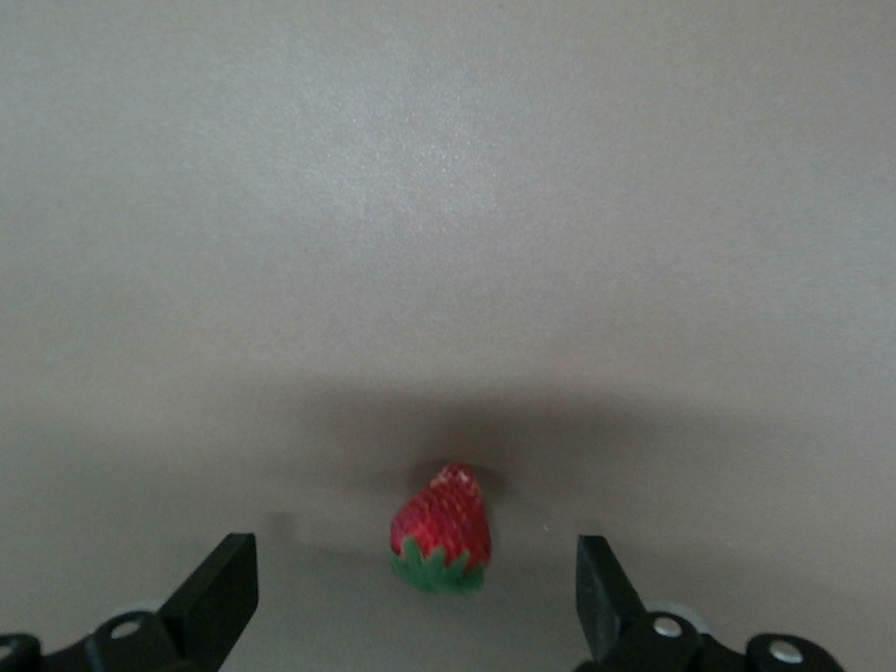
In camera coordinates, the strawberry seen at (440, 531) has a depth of 15.1 centimetres.
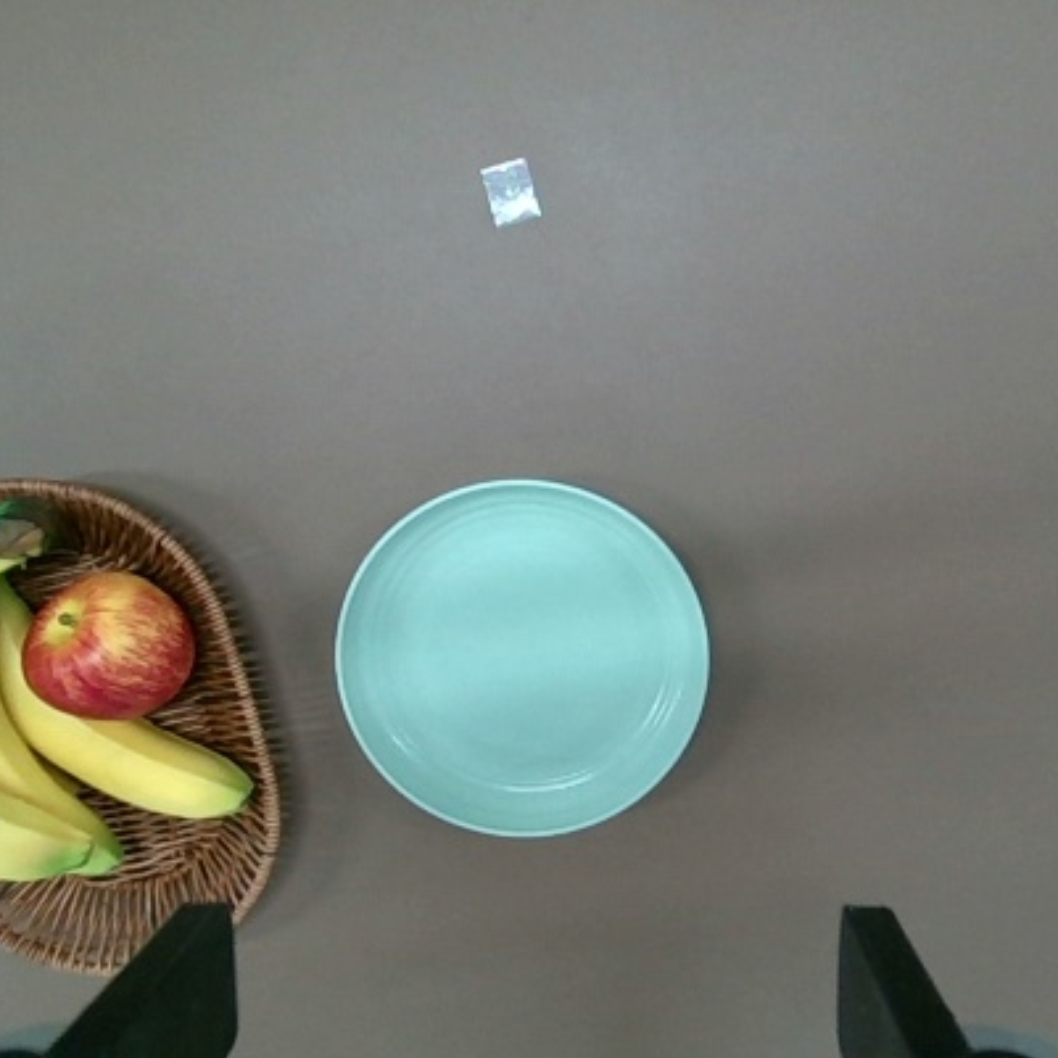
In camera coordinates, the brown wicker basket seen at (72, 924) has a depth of 56.8 centimetres.
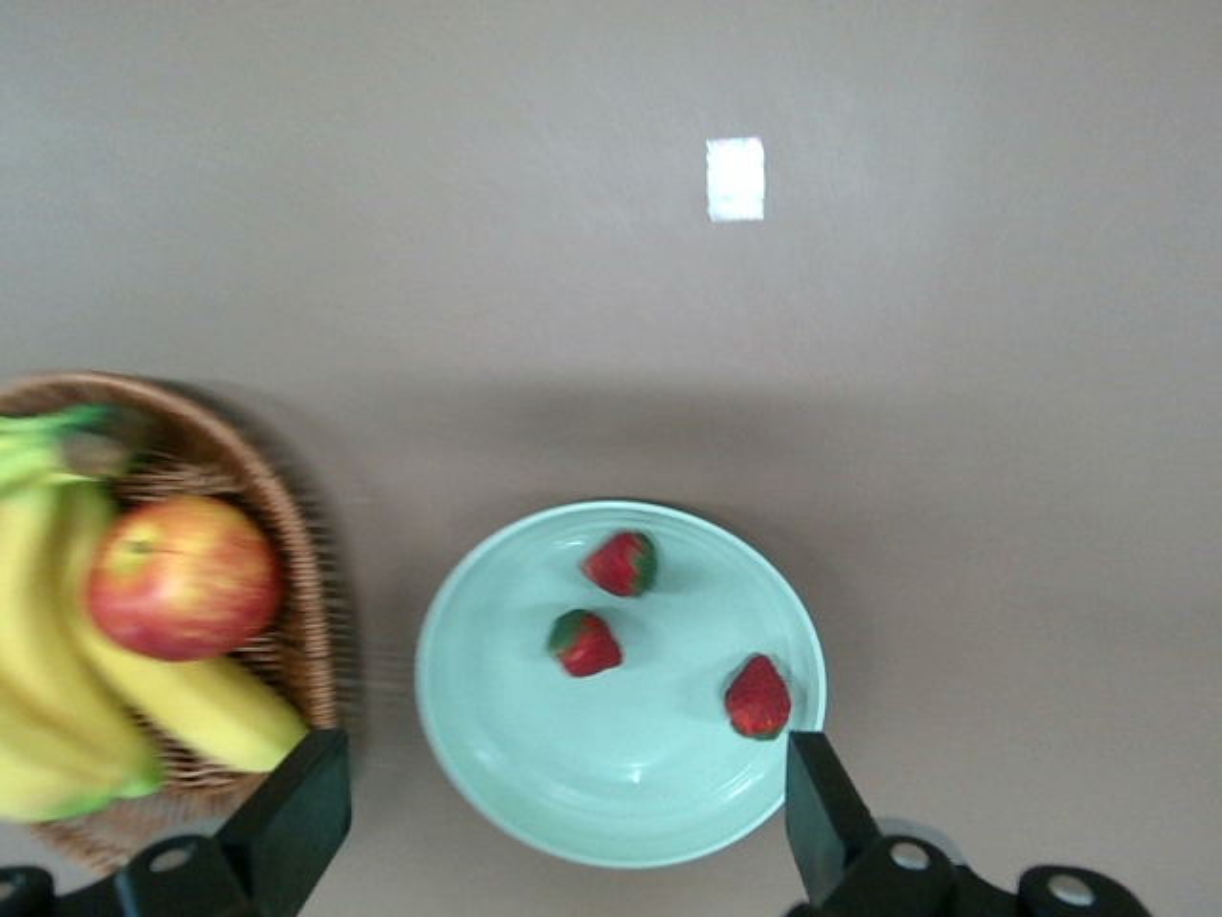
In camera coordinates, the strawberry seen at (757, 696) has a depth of 35.2 centimetres.
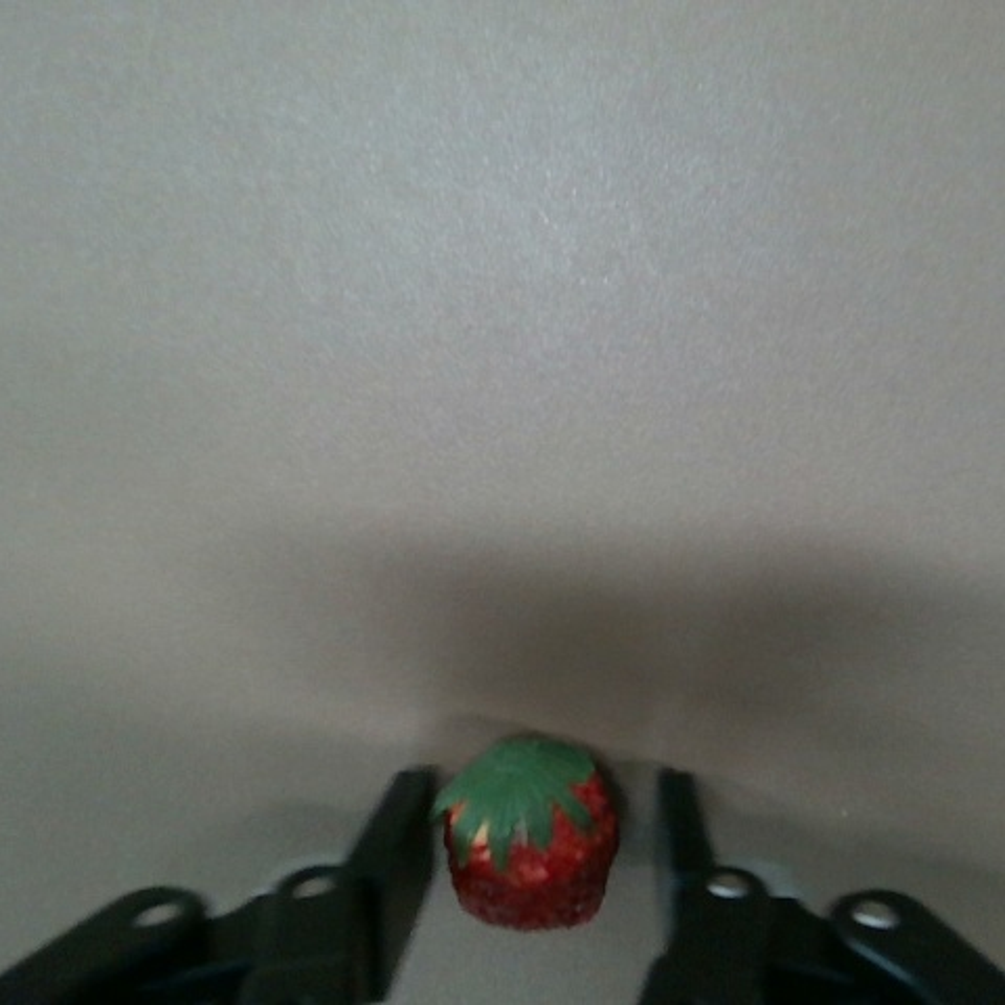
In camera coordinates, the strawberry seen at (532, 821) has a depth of 13.7 centimetres.
